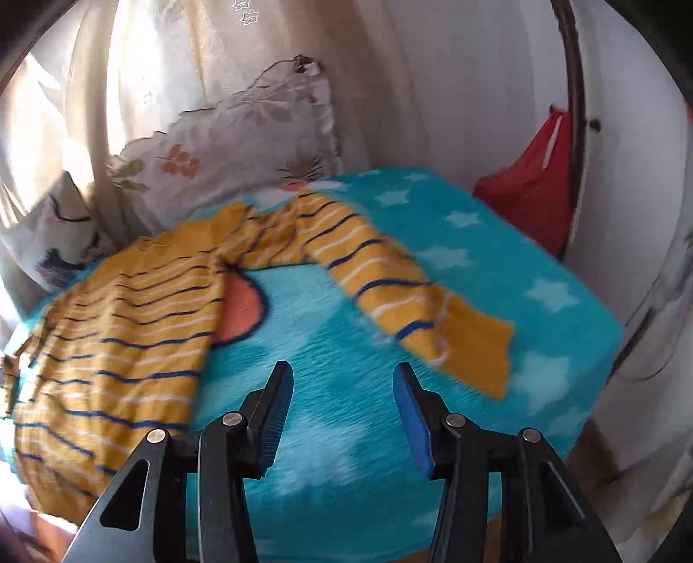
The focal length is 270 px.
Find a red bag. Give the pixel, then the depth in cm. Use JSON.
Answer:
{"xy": [529, 182], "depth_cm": 39.3}

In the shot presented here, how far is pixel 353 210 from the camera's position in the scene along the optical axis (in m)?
0.260

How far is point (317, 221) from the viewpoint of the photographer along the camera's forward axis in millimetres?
278

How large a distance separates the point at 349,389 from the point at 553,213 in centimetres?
53.0

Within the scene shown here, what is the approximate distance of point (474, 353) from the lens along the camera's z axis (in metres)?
0.159

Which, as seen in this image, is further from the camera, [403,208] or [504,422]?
[403,208]

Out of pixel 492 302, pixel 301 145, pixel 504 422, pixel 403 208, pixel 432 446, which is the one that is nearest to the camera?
pixel 432 446

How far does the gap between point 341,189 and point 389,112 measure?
0.194 m

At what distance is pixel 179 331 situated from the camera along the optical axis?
0.213m

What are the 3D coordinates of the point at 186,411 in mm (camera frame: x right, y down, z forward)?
(-114, 83, 157)

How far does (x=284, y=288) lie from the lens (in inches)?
9.64

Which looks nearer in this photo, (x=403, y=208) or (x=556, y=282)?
(x=556, y=282)

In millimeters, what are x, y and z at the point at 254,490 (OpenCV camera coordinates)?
(-50, 108, 116)

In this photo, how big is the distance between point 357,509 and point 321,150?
48.8 centimetres

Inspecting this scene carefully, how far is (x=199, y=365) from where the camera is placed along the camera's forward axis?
0.606ft

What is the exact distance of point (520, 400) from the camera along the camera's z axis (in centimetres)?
13.0

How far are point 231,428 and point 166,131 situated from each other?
20.07 inches

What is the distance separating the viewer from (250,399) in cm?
8.6
